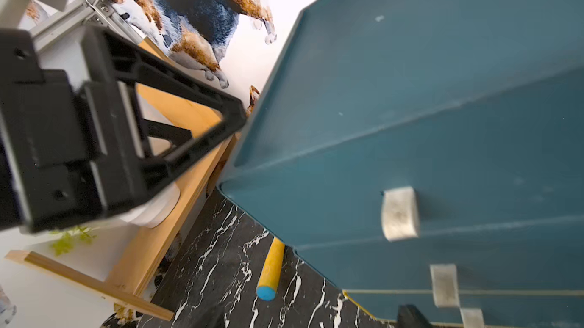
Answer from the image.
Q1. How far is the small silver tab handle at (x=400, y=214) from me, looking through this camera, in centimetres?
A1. Depth: 12.2 cm.

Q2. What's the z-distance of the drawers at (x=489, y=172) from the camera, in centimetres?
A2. That's 11.3 cm.

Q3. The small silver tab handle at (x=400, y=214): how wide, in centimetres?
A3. I'd estimate 1.6 cm.

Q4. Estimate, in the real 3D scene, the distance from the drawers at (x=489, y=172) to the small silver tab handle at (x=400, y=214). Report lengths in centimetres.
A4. 3.8 cm

